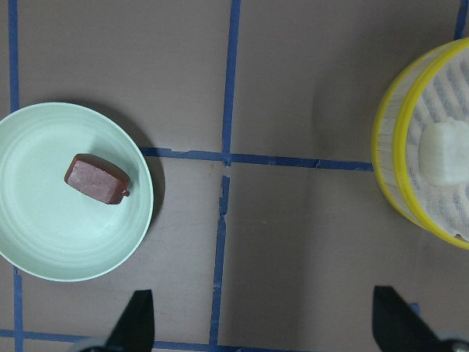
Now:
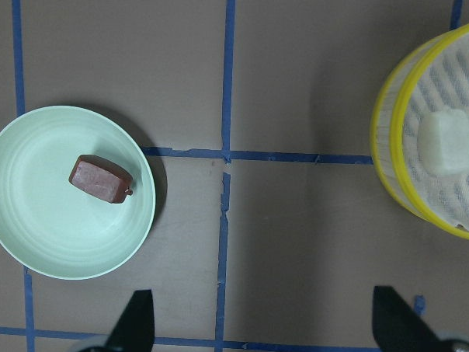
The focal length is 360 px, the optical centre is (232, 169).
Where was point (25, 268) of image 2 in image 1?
[15, 268]
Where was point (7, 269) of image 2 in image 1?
out of view
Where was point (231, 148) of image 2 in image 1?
[231, 151]
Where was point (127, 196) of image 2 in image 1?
[124, 198]
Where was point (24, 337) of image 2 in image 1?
[12, 339]
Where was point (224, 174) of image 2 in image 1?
[223, 177]
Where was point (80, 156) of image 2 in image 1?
[76, 155]
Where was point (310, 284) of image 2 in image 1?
[307, 289]
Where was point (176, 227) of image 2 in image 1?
[173, 229]
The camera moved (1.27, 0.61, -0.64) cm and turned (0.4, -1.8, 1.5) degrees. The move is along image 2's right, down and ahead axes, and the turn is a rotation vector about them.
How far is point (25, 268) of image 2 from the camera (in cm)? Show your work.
Match in image 1: (15, 268)
Lens distortion: small
Without the rotation = (15, 268) rotated by (-0.4, 1.8, -1.5) degrees = (32, 274)
Disparity in x = 32 − 25 = 7 px, too small to triangulate
Depth ≈ 44.9 cm
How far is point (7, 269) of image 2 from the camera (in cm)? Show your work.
Match in image 1: out of view, so can't triangulate
Depth ≈ 45.0 cm
